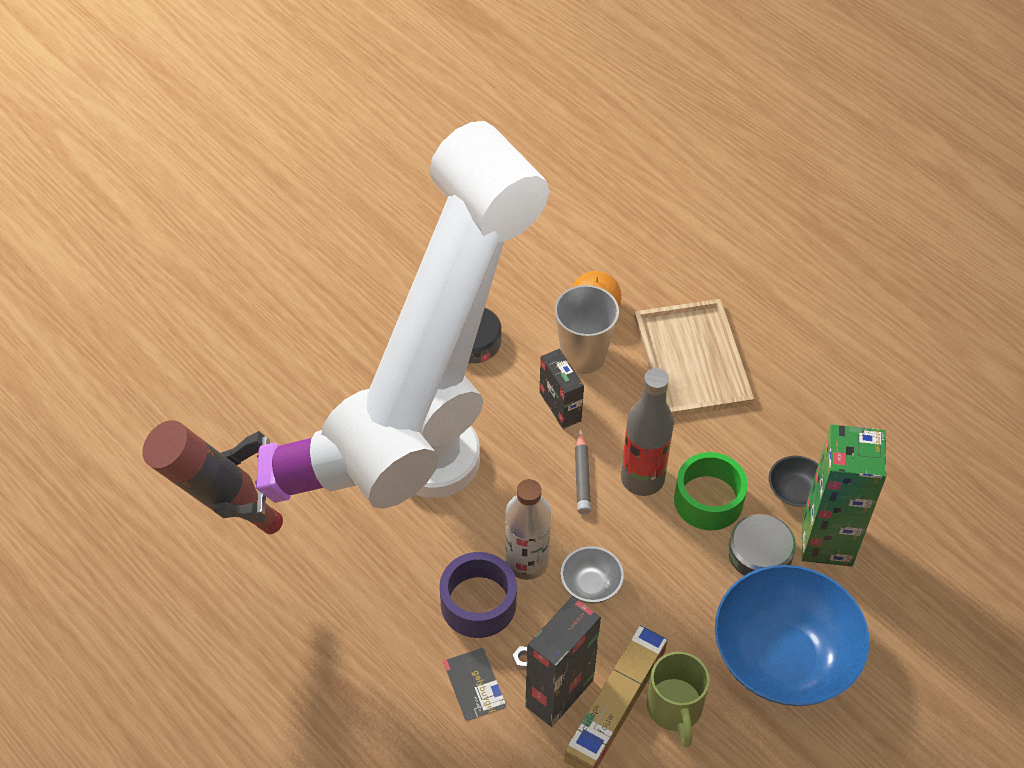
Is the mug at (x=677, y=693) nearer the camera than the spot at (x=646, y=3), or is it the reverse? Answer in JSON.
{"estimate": "mug at (x=677, y=693)"}
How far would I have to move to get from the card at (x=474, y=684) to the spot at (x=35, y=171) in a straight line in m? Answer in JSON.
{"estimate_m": 1.10}
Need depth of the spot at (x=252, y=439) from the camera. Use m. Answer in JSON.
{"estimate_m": 1.90}
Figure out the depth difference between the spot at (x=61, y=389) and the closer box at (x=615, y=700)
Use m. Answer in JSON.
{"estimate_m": 0.30}
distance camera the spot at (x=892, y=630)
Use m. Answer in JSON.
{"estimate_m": 2.04}
